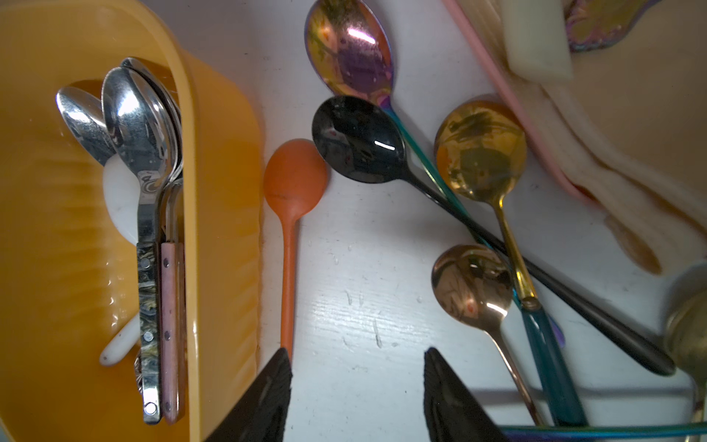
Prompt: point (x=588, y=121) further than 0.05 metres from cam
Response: Yes

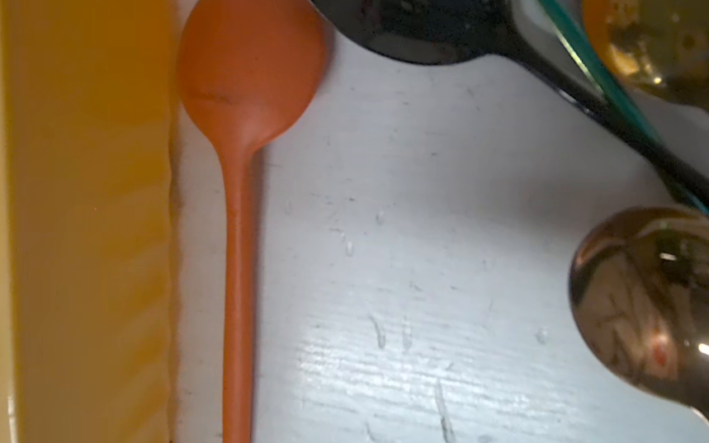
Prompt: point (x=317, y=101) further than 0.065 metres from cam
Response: Yes

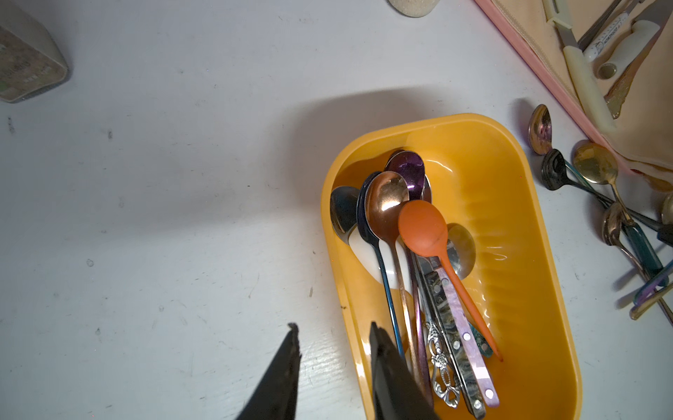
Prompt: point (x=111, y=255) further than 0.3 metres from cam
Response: No

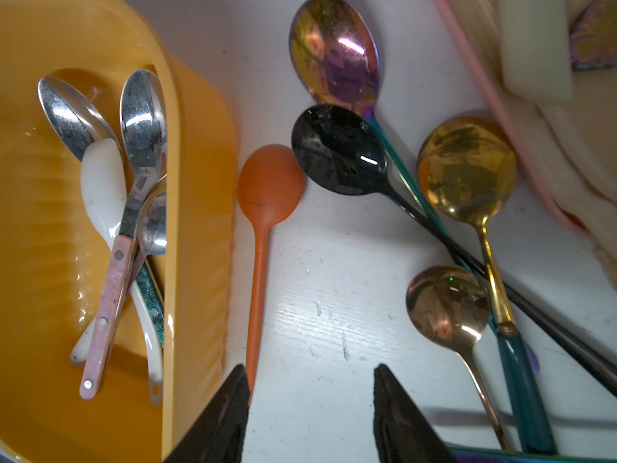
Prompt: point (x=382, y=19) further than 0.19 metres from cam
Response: No

